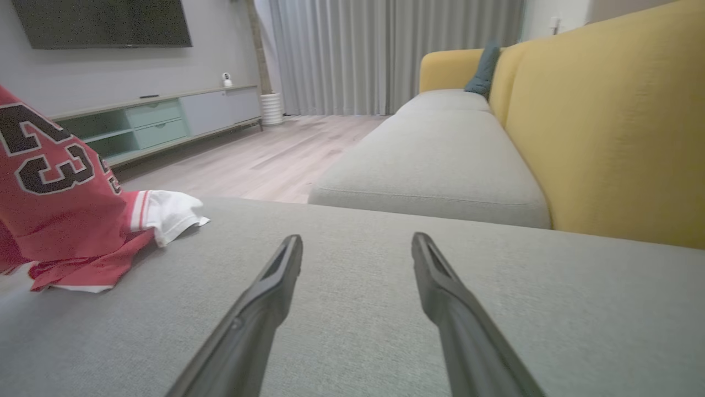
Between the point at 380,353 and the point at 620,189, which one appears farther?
the point at 620,189

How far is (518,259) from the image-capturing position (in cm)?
31.9

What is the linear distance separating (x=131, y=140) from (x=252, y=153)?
0.85 metres

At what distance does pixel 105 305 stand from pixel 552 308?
0.48 metres

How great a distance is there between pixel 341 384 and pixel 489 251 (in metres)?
0.24

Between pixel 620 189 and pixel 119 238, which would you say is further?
pixel 620 189

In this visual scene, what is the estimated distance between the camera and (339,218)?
1.475 ft

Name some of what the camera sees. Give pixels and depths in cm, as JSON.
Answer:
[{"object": "garment", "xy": [61, 204], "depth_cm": 34.6}, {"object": "grey seat", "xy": [385, 309], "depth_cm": 26.5}, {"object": "white sleeve", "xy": [168, 212], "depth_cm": 42.7}, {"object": "TV cabinet", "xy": [166, 121], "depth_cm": 209.1}]

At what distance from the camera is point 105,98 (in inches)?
77.54

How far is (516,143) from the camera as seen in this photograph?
1.01 metres

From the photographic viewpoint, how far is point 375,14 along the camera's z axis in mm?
3201

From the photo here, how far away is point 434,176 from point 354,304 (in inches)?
17.70

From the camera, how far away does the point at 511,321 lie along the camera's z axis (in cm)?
24.1

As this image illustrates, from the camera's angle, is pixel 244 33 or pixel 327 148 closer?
pixel 327 148

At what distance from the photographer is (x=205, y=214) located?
49.9 centimetres

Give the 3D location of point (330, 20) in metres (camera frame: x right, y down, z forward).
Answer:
(-0.282, -2.549, 3.396)

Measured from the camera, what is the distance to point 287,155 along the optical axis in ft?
7.24

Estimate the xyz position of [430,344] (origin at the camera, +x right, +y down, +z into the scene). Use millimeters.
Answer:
(66, 105, 229)
